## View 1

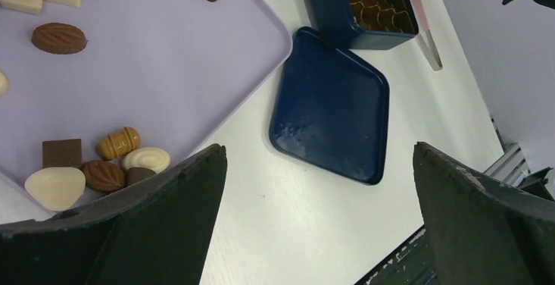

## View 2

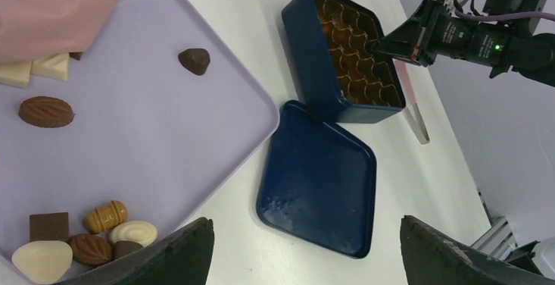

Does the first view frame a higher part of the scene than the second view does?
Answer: no
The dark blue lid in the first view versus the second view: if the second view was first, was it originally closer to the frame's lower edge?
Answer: yes
